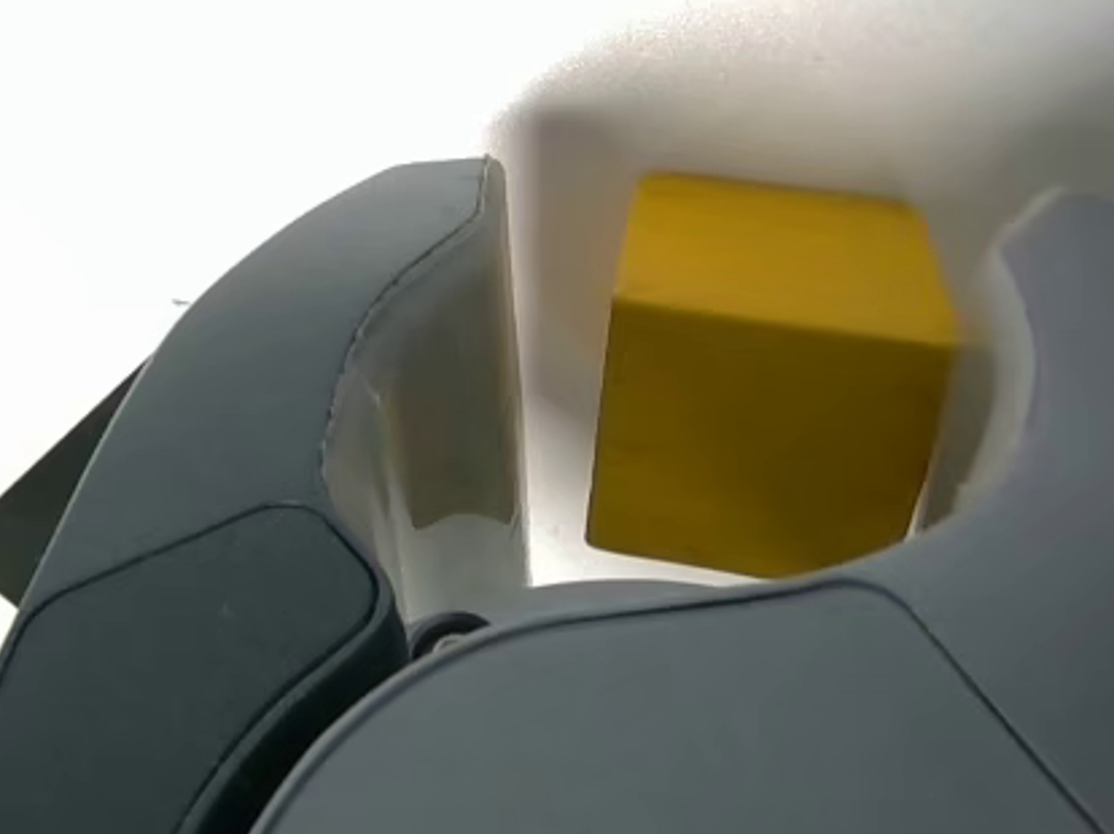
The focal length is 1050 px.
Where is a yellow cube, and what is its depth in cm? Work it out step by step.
Location: (781, 345)
Endpoints: (605, 360), (939, 402)
Size in the image = sqrt((939 - 605)**2 + (402 - 360)**2) = 337 px
Actual size ~ 3.9 cm
Distance from the camera = focal length * actual size / size in the image = 1050 * 3.9 / 337 = 12.2 cm
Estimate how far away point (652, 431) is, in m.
0.132
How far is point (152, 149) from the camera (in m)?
0.176
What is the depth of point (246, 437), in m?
0.081
